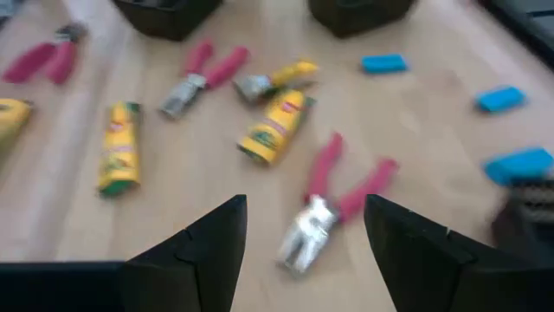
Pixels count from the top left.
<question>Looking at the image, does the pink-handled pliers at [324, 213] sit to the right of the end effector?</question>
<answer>Yes.</answer>
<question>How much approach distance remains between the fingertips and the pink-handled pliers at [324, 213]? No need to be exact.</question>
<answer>0.10 m.</answer>
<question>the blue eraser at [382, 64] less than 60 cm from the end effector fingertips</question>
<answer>Yes.</answer>
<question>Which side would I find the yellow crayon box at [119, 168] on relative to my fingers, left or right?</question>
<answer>Left.</answer>
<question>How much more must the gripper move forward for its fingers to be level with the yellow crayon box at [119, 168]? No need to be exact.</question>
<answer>0.13 m.</answer>
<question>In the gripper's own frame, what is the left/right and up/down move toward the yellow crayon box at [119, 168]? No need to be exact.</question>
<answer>0.15 m left, 0.04 m down.</answer>
